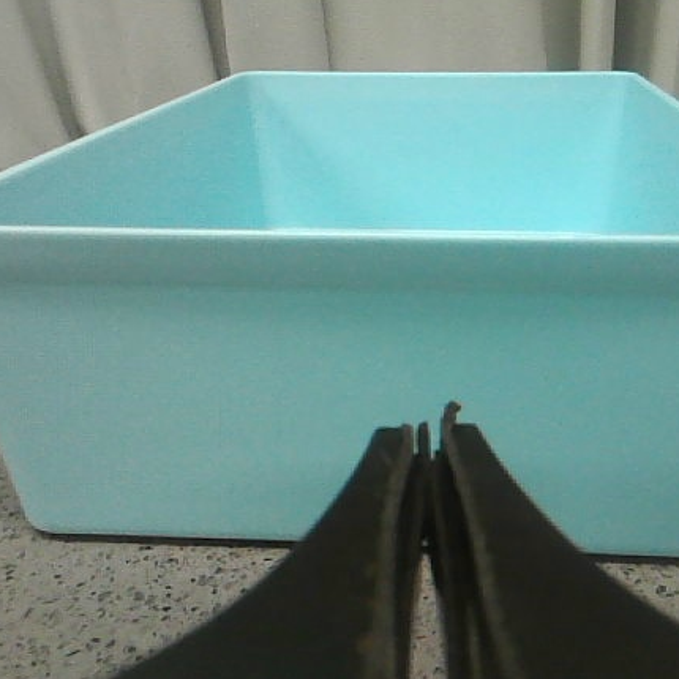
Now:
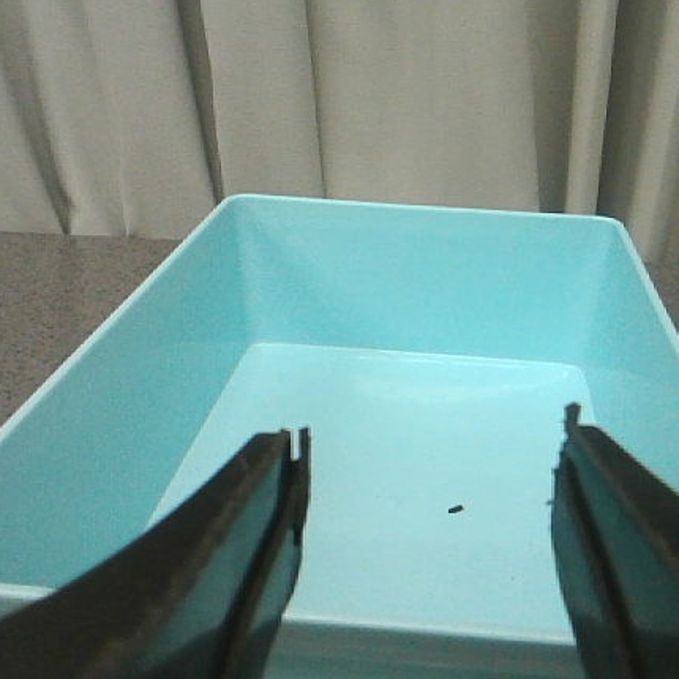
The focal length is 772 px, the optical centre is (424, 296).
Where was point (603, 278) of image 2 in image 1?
[621, 131]
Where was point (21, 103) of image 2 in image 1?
[36, 38]
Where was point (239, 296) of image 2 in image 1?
[254, 175]
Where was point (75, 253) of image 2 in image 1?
hidden
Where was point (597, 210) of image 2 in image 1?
hidden
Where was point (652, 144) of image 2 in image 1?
[663, 47]
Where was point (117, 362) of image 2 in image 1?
[132, 166]
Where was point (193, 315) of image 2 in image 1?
[208, 167]
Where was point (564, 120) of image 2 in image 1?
[573, 28]
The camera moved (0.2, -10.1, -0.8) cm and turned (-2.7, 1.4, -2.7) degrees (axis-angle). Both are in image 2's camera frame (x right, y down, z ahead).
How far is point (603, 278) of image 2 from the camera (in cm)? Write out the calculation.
In image 1: (621, 131)
Lens distortion: small
Corrected for the turn = (621, 131) rotated by (2.7, -1.4, 2.7) degrees = (612, 103)
Disparity in y = 103 - 278 = -175 px
Pixels from centre = 103 - 296 = -193 px
Depth = (focal length · move down - pixels from centre · move ahead) / disparity = (772 · (-10.1) - (-193) · (-0.8)) / (-175) = (-7797.2 - 154.4) / (-175) = -7951.6 / (-175) = 45.4 cm
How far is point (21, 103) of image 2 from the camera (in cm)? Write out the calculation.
In image 1: (36, 38)
Lens distortion: small
Corrected for the turn = (36, 38) rotated by (2.7, -1.4, 2.7) degrees = (19, -26)
Disparity in y = -26 - 103 = -129 px
Pixels from centre = -26 - 296 = -322 px
Depth = (focal length · move down - pixels from centre · move ahead) / disparity = (772 · (-10.1) - (-322) · (-0.8)) / (-129) = (-7797.2 - 257.6) / (-129) = -8054.8 / (-129) = 62.4 cm
